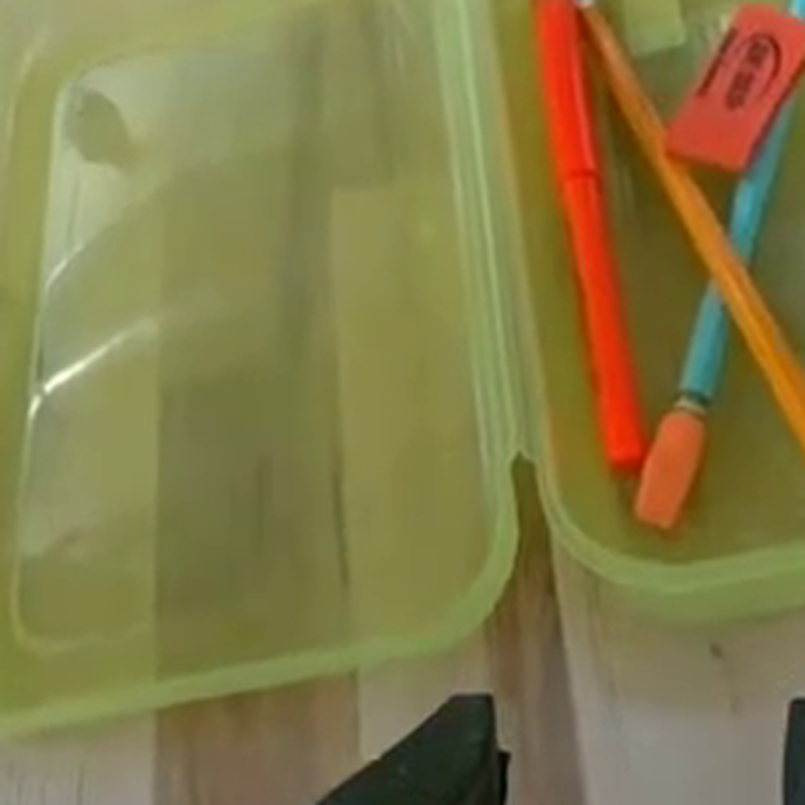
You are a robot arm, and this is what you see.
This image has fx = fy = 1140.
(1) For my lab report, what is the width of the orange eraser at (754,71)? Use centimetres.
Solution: 2.1 centimetres wide.
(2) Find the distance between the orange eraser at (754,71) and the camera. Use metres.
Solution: I'd estimate 0.268 metres.
